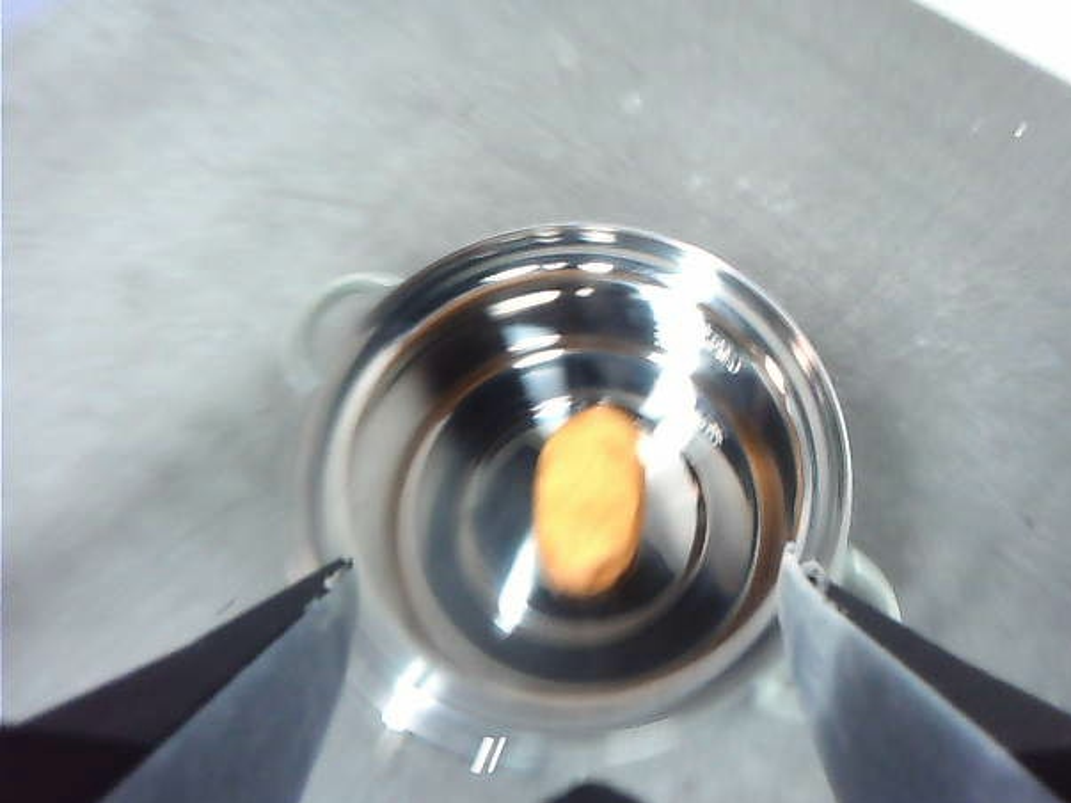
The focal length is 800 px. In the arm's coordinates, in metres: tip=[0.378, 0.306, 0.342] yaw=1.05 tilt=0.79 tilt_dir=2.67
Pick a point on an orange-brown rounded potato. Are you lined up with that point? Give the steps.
Orange-brown rounded potato: pixel (590, 500)
Spot straight below the gripper: (602, 697)
Offset right in the picture ≈ -0.006 m
Offset up in the picture ≈ 0.089 m
Picture right, in the arm's axes = (cos(yaw), sin(yaw)) = (cos(1.05), sin(1.05)) = (0.498, 0.867)
Picture up, in the arm's axes = (-sin(yaw), cos(yaw)) = (-0.867, 0.498)
Move = offset right × picture right + offset up × picture up = -0.006 × (0.498, 0.867) + 0.089 × (-0.867, 0.498) = (-0.080, 0.039) m
New position = tip + move = (0.378, 0.306) + (-0.080, 0.039) = (0.298, 0.345) m
Length of the move = √((-0.080)² + 0.039²) = 0.089 m
Lined up (within 0.02 m)? 0.089 ≥ 0.02, so no
